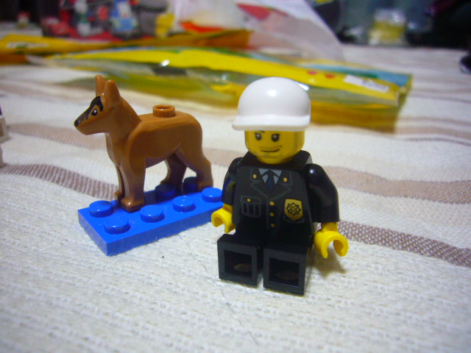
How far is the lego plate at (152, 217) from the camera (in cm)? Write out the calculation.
Edge pixels: (87, 234), (219, 189)
True span ≈ 3.2 cm
Span in pixels = sqrt((219 - 87)^2 + (234 - 189)^2) = 139 px
Focal length ≈ 380 px
Depth = focal length * true span / span in pixels = 380 * 3.2 / 139 = 8.7 cm
